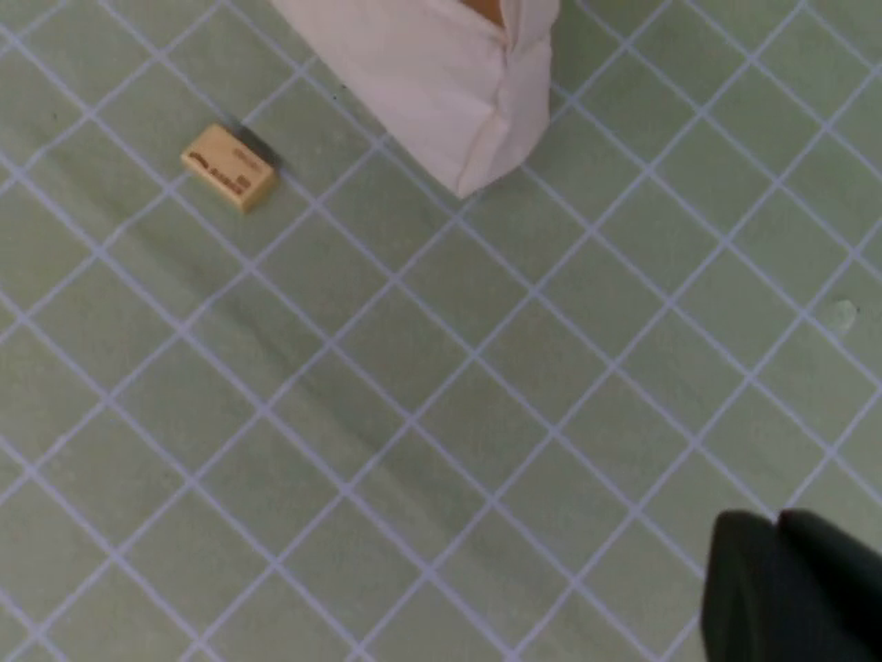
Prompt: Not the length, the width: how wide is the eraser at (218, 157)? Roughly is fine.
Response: 24 millimeters

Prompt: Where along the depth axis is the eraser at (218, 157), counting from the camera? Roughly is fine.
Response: 367 millimeters

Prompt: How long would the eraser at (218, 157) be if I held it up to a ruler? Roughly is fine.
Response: 37 millimeters

